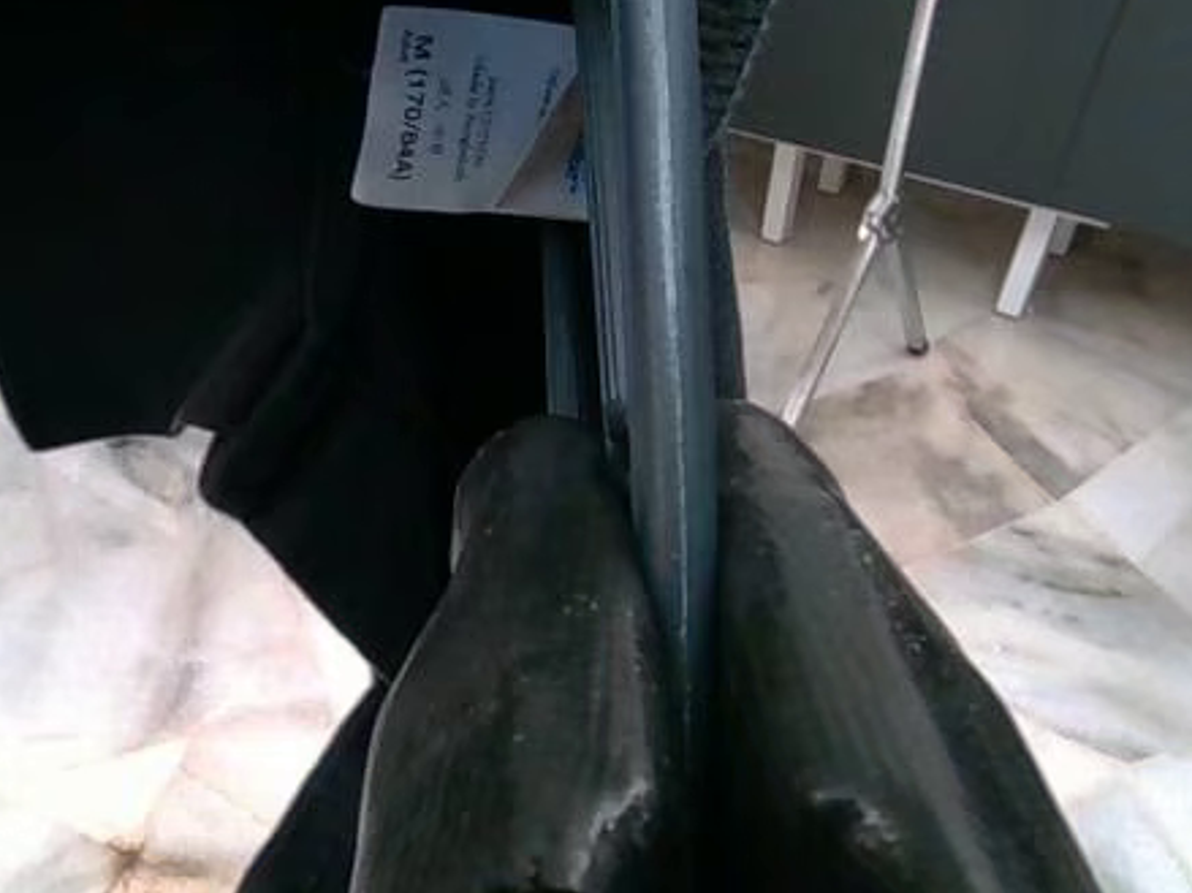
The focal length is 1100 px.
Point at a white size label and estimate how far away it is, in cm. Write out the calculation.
Location: (471, 112)
Edges: (468, 212), (481, 14)
Apparent size = sqrt((481 - 468)^2 + (212 - 14)^2) = 198 px
True size: about 2.1 cm
Distance from the camera = focal length * true size / apparent size = 1100 * 2.1 / 198 = 11.7 cm
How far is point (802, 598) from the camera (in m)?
0.063
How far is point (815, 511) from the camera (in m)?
0.071
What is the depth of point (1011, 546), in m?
1.272
